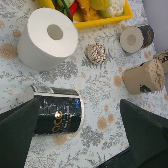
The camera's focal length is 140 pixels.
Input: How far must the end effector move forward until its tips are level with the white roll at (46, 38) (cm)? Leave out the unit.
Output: 15
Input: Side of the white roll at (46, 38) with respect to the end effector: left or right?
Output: left
